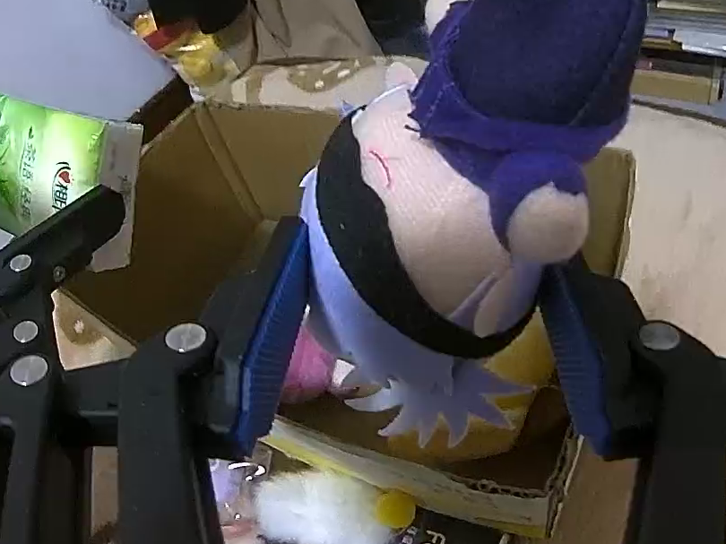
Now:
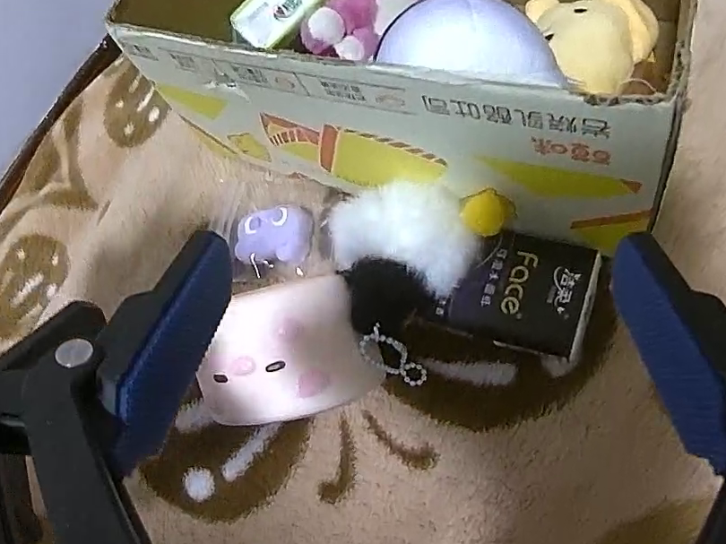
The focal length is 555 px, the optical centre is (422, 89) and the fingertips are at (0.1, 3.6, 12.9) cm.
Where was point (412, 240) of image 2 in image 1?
[326, 537]
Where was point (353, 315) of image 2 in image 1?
out of view
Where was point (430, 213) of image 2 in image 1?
[345, 512]
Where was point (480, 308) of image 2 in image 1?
out of view
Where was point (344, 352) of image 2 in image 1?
out of view
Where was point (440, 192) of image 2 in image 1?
[357, 485]
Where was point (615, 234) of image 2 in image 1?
[516, 531]
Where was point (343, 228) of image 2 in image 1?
[267, 507]
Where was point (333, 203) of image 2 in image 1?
[262, 468]
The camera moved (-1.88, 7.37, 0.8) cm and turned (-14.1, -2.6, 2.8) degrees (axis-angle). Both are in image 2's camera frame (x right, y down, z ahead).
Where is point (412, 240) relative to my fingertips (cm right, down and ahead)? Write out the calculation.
Same point in image 1: (326, 537)
Lens distortion: too large to triangulate
Estimated depth ≈ 19.0 cm
Right of the camera = (x - centre x) · depth / focal length = (412 - 422) · 19.0 / 555 = -0.3 cm
Down from the camera = (y - centre y) · depth / focal length = (240 - 89) · 19.0 / 555 = 5.2 cm
Offset = (right, down, depth) - fingertips = (-0.3, 5.2, 19.0) - (0.1, 3.6, 12.9) = (-0.4, 1.6, 6.1) cm
Is that point where the fingertips would close? no
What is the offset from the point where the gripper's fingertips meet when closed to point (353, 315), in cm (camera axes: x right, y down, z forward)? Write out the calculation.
Same point in image 1: out of view, so can't triangulate
Estimated depth ≈ 19.8 cm
Right of the camera ≈ -2.6 cm
Down from the camera ≈ 8.6 cm
Offset = (right, down, depth) - fingertips = (-2.6, 8.6, 19.8) - (0.1, 3.6, 12.9) = (-2.7, 5.0, 6.9) cm
Is that point where the fingertips would close? no
